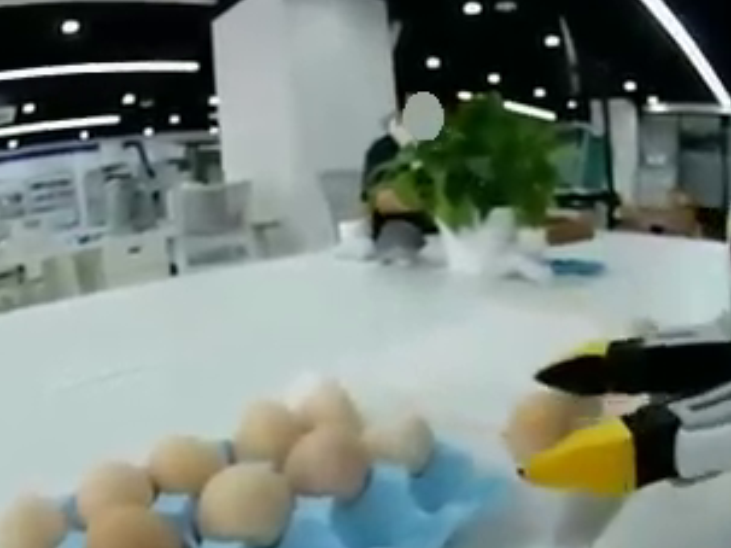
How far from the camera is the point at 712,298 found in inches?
29.45

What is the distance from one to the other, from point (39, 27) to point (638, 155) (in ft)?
24.049

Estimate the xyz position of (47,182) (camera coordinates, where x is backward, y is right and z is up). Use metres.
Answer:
(-5.751, -4.114, 1.332)

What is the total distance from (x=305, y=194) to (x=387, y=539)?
3.561 metres

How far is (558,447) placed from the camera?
0.639 ft

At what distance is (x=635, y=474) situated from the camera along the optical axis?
172 mm

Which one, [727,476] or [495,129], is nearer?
[727,476]

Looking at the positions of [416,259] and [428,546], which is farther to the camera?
[416,259]

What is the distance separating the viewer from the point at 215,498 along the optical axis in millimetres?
194

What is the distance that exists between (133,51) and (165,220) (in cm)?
270.8

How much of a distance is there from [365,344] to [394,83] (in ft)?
13.046

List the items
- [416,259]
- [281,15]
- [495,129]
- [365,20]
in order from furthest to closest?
[365,20]
[281,15]
[416,259]
[495,129]

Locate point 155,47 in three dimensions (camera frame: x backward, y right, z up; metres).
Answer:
(-4.859, -2.170, 2.534)

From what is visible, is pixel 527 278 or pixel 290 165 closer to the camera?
pixel 527 278

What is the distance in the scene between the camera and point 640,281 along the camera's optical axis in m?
0.896

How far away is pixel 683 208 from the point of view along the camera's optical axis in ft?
19.476

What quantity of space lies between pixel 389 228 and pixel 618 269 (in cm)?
52.9

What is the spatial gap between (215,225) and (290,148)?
849 millimetres

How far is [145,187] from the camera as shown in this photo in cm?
349.7

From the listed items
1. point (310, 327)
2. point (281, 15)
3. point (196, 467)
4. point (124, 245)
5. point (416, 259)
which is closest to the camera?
point (196, 467)

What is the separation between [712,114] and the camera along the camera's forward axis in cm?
552.0

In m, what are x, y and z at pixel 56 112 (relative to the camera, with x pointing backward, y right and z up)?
(-5.551, -3.884, 2.231)

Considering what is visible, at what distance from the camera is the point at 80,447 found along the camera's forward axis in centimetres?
33.9
